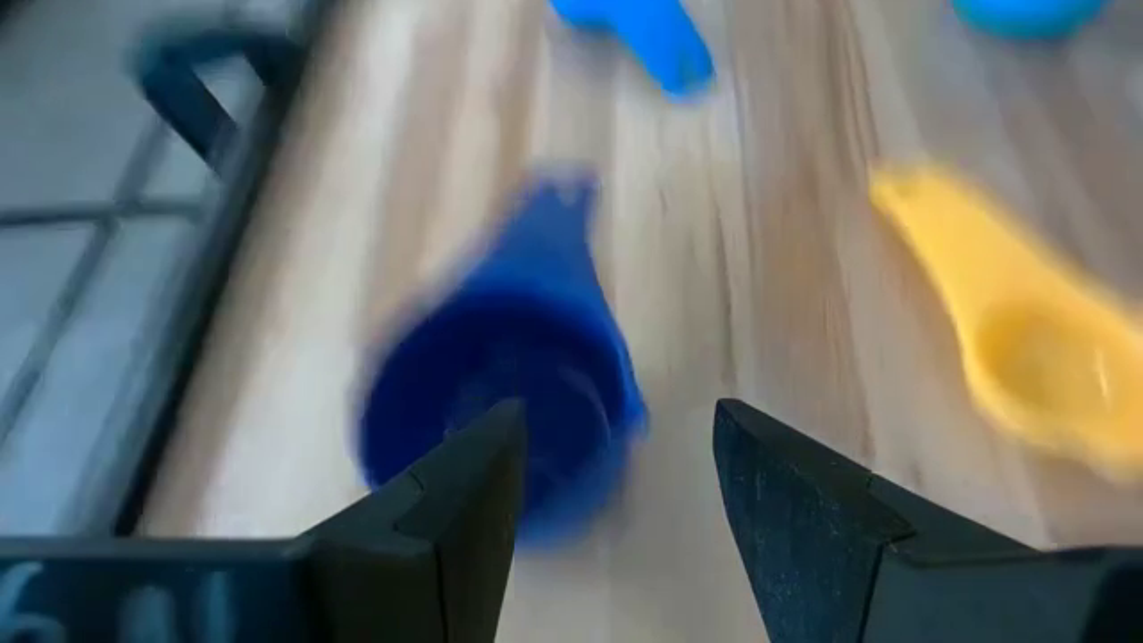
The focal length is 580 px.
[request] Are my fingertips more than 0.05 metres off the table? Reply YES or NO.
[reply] YES
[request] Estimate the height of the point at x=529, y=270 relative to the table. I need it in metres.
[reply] Its height is 0.054 metres.
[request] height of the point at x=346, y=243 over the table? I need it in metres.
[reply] It's 0.000 metres up.
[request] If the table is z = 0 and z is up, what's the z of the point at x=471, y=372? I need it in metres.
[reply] It's 0.030 metres up.
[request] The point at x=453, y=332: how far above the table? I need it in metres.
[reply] It's 0.045 metres up.
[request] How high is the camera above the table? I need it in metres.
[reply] The camera is at 0.208 metres.
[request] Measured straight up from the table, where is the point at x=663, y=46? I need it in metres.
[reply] Its height is 0.017 metres.
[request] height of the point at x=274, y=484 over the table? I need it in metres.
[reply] Its height is 0.000 metres.
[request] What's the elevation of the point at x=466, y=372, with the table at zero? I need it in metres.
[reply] Its height is 0.031 metres.
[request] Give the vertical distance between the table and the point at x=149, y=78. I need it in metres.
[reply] It's 0.036 metres up.
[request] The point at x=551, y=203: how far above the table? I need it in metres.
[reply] It's 0.044 metres up.
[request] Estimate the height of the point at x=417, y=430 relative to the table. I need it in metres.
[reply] It's 0.039 metres up.
